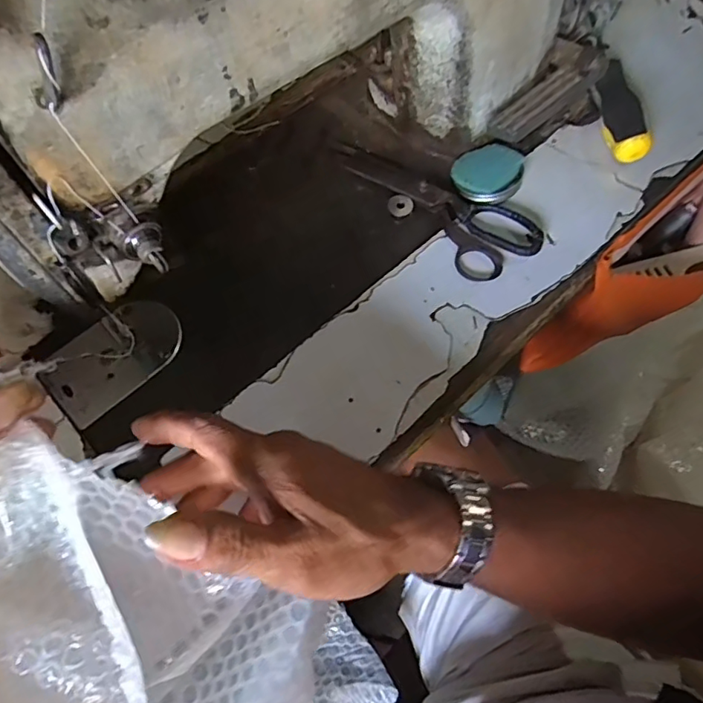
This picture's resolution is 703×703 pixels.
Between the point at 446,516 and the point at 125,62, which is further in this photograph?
the point at 446,516

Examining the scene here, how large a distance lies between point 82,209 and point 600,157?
15.60 inches

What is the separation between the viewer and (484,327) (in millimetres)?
393

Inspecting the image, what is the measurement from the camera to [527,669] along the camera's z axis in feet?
1.536

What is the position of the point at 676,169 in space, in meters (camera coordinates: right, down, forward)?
(0.271, -0.151, 0.451)

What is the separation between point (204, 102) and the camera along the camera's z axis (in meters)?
0.255

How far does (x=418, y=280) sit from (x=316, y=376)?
10.7 centimetres

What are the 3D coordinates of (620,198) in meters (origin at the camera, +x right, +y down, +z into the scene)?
(0.218, -0.124, 0.438)

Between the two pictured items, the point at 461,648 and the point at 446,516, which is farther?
the point at 461,648

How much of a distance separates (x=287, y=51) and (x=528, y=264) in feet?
0.771

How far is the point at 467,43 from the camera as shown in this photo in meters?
0.360

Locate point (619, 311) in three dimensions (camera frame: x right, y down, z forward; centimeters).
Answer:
(24.2, -3.6, 48.8)

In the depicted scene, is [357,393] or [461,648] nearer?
[357,393]

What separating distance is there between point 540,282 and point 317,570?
0.907 feet

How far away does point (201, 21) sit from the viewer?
22.7cm

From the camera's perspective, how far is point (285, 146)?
473 mm

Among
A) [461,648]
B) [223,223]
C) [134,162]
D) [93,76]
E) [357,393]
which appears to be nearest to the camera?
[93,76]

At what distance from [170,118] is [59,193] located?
0.193ft

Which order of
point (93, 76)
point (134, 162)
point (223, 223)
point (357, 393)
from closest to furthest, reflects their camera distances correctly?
point (93, 76)
point (134, 162)
point (357, 393)
point (223, 223)

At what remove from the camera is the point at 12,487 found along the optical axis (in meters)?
0.252

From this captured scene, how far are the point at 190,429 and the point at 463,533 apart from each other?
0.147m

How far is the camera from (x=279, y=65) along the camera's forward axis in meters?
0.269

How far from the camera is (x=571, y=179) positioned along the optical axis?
0.441 m
